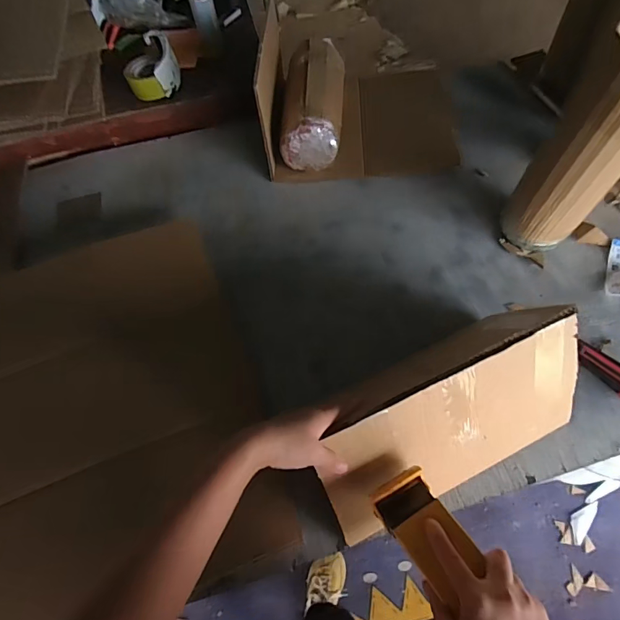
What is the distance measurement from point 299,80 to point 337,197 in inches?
9.60

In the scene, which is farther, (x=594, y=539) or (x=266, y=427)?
(x=594, y=539)

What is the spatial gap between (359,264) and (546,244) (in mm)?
325

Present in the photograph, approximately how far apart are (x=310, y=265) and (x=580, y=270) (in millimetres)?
466

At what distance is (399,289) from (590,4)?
67.6 centimetres

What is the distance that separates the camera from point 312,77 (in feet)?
2.749

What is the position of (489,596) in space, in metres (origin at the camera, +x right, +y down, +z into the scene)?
(0.142, 0.227, 0.296)

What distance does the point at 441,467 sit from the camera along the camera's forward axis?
47.6cm

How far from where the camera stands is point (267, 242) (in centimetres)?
76.8

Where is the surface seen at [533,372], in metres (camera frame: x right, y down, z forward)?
(0.265, 0.075, 0.460)

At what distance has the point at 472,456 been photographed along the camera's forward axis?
1.612ft

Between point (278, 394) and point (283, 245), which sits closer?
point (278, 394)

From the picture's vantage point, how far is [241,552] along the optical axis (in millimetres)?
495

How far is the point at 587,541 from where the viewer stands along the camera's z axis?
1.048 meters

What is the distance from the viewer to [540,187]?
61.5 cm

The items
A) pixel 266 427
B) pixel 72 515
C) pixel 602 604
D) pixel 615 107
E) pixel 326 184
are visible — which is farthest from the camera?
pixel 602 604

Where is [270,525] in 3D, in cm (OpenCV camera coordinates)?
(-5.1, 28.7, 51.7)

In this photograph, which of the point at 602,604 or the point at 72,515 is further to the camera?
the point at 602,604

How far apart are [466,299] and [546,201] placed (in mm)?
186

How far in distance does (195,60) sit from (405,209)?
61.8 cm

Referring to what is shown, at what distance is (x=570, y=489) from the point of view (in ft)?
3.721

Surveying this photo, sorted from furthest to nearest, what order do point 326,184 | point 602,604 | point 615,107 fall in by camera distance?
1. point 602,604
2. point 326,184
3. point 615,107

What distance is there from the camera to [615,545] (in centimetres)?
104.0
